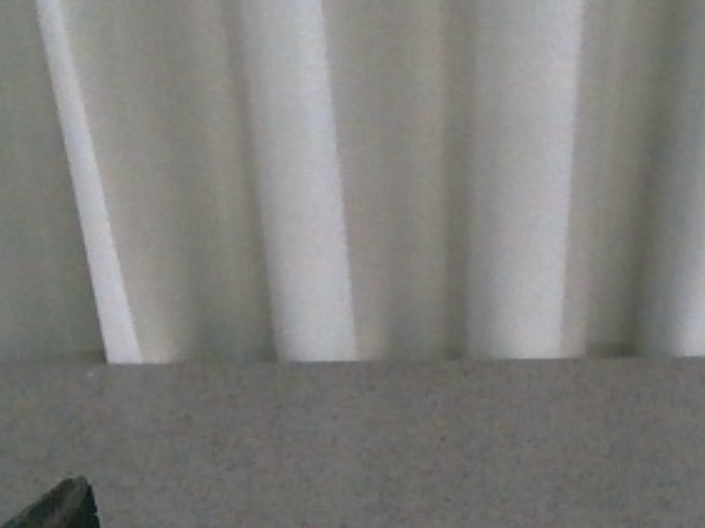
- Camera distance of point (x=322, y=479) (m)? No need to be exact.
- roughly 0.56 m
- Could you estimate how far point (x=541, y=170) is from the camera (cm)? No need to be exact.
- roughly 60 cm
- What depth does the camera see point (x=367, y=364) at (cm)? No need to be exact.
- roughly 67 cm
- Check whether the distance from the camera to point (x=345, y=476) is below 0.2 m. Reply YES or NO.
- NO
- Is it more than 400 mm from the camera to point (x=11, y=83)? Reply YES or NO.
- YES
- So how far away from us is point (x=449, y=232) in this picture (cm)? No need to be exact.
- roughly 69 cm
